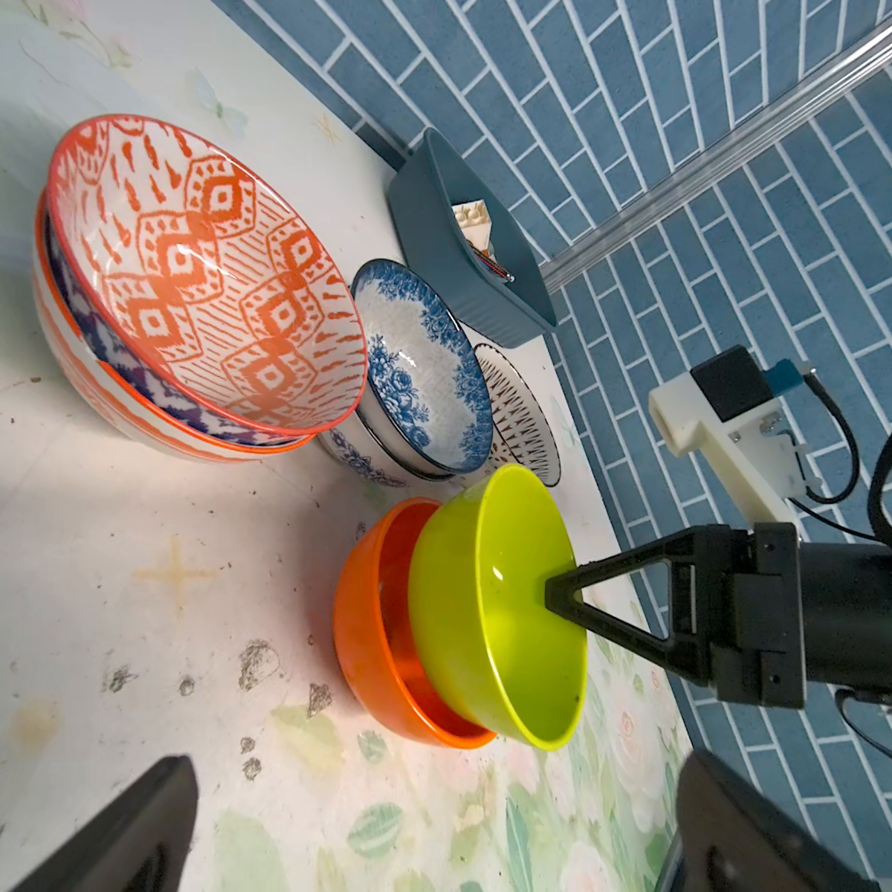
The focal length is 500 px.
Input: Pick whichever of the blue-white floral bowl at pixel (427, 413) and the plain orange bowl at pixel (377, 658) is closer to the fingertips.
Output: The plain orange bowl.
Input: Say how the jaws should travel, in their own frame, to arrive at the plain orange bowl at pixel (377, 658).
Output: Left: 2.3 cm; down: 6.2 cm; forward: 8.5 cm.
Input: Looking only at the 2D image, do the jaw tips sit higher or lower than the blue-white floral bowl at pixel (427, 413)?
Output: Lower.
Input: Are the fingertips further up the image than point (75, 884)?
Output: Yes.
